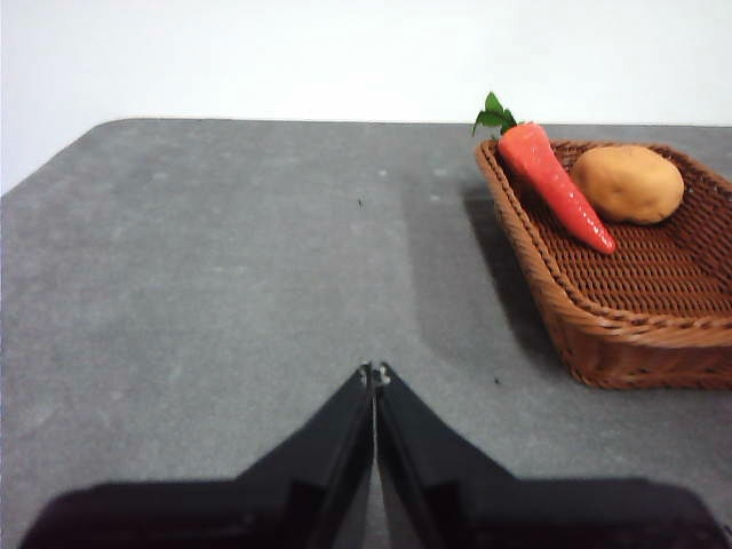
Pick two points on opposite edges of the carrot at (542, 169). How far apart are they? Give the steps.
Real size ~ 17.1 cm
Edge pixels: (487, 99), (609, 253)
Apparent size = sqrt((609 - 487)**2 + (253 - 99)**2) = 196 px
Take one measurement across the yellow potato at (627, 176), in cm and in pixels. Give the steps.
Real size ~ 6.2 cm
Edge pixels: (627, 145), (627, 220)
Apparent size = 220 - 145 = 75 px
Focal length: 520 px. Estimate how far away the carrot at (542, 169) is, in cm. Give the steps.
Distance = focal length * real size / apparent size = 520 * 17.1 / 196 = 45.4 cm
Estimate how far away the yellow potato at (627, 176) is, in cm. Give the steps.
Distance = focal length * real size / apparent size = 520 * 6.2 / 75 = 43.0 cm
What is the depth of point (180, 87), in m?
0.69
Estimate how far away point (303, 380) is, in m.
0.30
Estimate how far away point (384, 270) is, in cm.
39.9
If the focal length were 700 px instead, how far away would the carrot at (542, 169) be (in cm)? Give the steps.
Distance = focal length * real size / apparent size = 700 * 17.1 / 196 = 61.1 cm
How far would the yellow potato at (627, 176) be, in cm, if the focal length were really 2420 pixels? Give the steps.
Distance = focal length * real size / apparent size = 2420 * 6.2 / 75 = 200.1 cm
